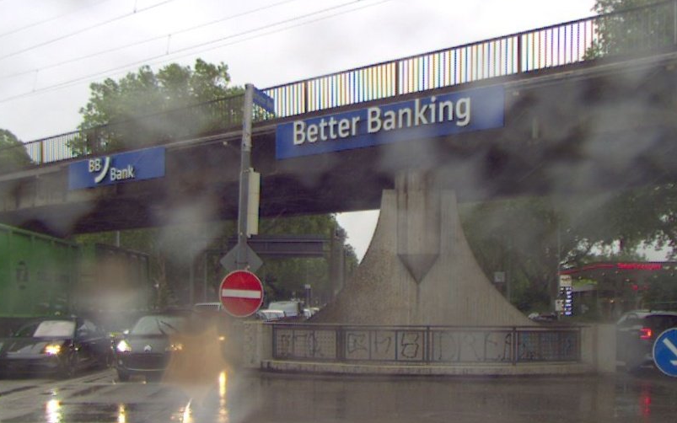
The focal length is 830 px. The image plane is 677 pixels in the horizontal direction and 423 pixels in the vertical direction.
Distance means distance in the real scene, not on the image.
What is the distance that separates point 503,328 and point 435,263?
4057 mm

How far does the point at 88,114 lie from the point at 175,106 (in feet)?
176

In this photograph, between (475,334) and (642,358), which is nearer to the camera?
(642,358)

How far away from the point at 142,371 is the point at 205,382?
2.70 feet

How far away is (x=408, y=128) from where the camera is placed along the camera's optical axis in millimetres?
20034

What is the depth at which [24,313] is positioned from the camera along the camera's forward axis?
25149 millimetres

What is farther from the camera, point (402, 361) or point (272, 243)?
point (402, 361)

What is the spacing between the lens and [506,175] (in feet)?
92.5

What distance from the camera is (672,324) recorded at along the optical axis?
1072 cm

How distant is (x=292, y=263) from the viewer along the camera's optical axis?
1092 centimetres

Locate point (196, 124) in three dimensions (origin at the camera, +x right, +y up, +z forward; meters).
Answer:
(-1.85, 1.07, 10.82)

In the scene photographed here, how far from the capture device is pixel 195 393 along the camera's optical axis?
10434 mm

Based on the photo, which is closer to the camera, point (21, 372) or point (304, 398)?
point (304, 398)

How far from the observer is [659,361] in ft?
35.0

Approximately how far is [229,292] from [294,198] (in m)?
1.46

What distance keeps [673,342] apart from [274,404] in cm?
518

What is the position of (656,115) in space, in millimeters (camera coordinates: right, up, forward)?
(6568, 1894, 17807)

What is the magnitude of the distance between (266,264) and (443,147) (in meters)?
10.7

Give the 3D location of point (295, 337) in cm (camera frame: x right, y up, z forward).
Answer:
(-57, -161, 1086)

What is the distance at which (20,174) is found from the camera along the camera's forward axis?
31681 millimetres

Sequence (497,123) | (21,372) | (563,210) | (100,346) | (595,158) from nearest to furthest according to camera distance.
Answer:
1. (100,346)
2. (21,372)
3. (497,123)
4. (595,158)
5. (563,210)

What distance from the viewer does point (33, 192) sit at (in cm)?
3188

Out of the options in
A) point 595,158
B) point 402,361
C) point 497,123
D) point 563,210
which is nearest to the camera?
point 402,361
